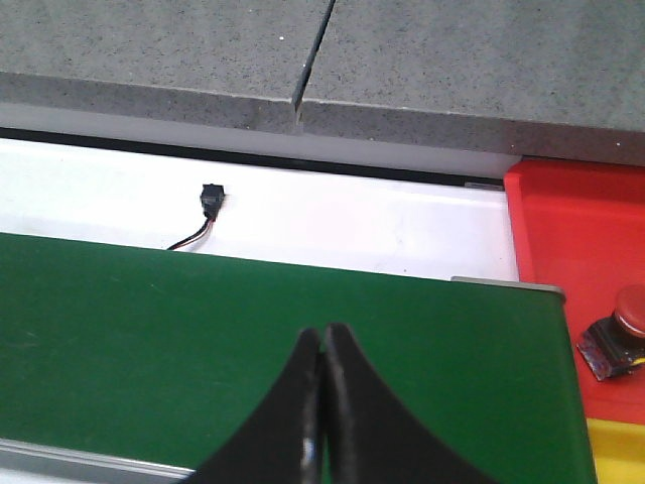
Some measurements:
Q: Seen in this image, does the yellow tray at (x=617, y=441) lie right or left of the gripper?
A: right
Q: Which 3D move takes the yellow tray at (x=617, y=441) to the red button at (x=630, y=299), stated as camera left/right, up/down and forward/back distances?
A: right: 1.3 cm, up: 9.3 cm and forward: 0.7 cm
